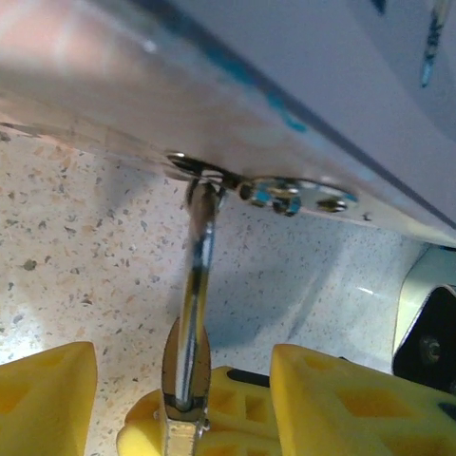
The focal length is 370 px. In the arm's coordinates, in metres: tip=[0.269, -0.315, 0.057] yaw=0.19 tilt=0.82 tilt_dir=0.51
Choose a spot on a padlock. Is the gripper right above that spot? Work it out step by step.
Padlock: at (187, 380)
Spot straight below the gripper: (87, 307)
Gap right in the picture: about 0.001 m
Gap up in the picture: about -0.005 m
Picture right, in the arm's axes = (cos(yaw), sin(yaw)) = (cos(0.19), sin(0.19)) = (0.982, 0.189)
Picture up, in the arm's axes = (-sin(yaw), cos(yaw)) = (-0.189, 0.982)
Move = gap right * picture right + gap up * picture up = 0.001 * (0.982, 0.189) + (-0.005) * (-0.189, 0.982) = (0.002, -0.005) m
Goal = tip + move = (0.269, -0.315) + (0.002, -0.005) = (0.271, -0.320) m
Distance to move = sqrt(0.002^2 + (-0.005)^2) = 0.005 m
Lined up (within 0.02 m)? 0.005 < 0.02, so yes
